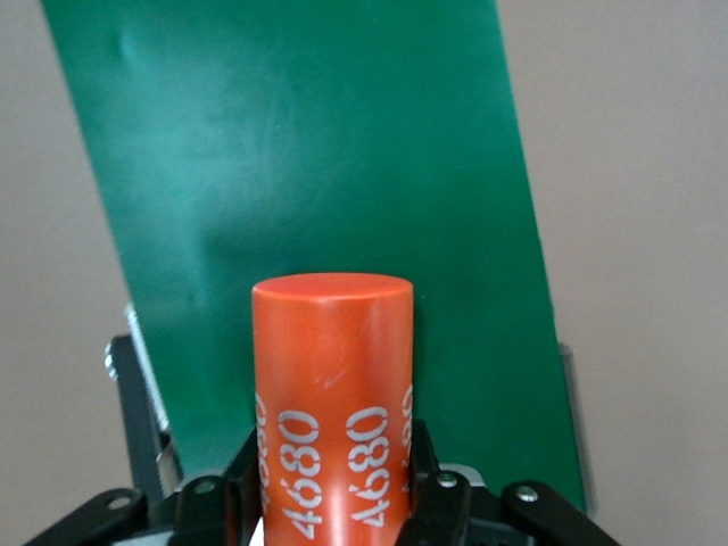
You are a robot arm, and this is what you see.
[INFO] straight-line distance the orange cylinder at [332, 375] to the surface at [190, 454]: 8.6 centimeters
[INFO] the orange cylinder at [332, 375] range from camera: 10.7 centimeters
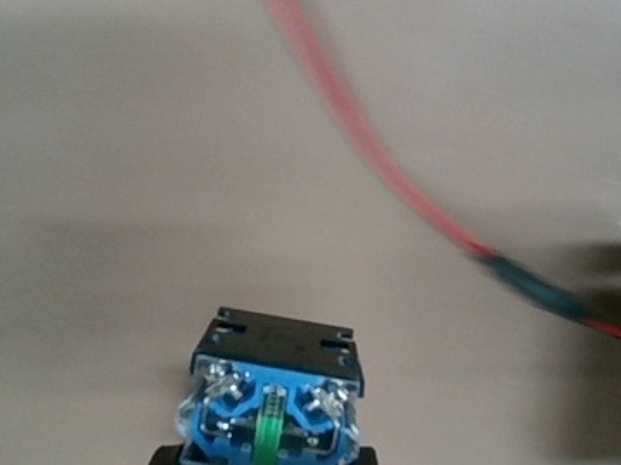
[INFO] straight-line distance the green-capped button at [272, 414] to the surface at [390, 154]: 15.4 centimeters
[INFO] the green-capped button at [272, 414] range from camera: 13.6 centimeters
